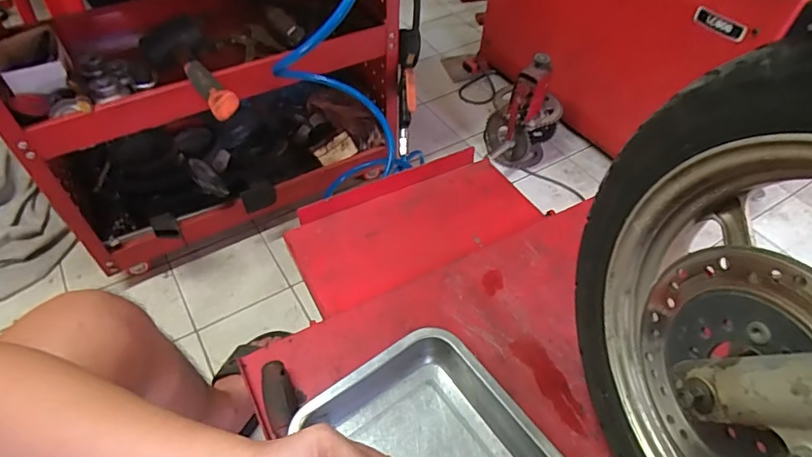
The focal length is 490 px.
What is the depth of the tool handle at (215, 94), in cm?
75.4
